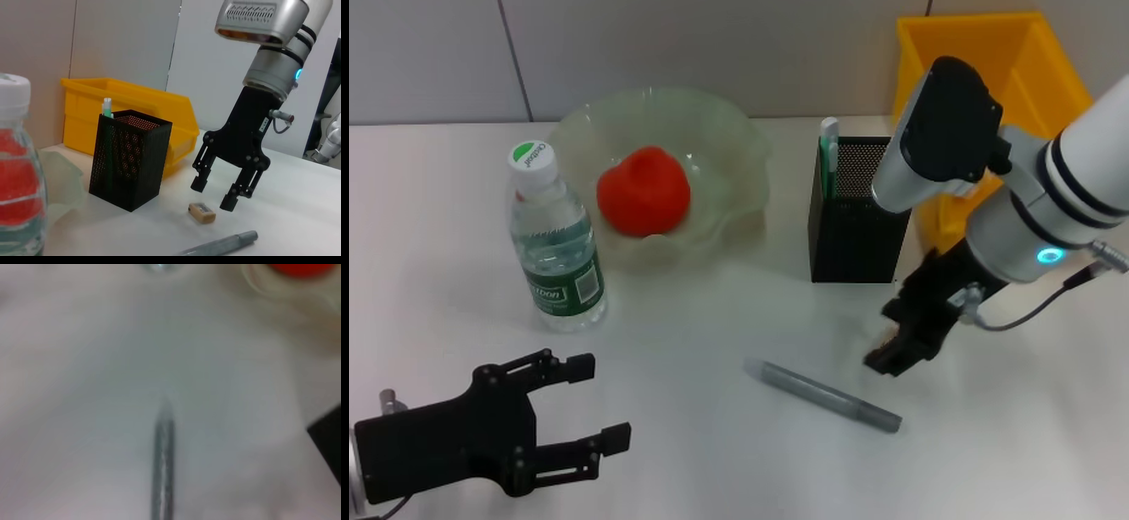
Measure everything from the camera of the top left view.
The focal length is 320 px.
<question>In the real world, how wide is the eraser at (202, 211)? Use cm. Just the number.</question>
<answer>2.2</answer>
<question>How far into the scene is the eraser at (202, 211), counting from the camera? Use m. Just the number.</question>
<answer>0.412</answer>
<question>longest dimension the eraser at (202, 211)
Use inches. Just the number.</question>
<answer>1.4</answer>
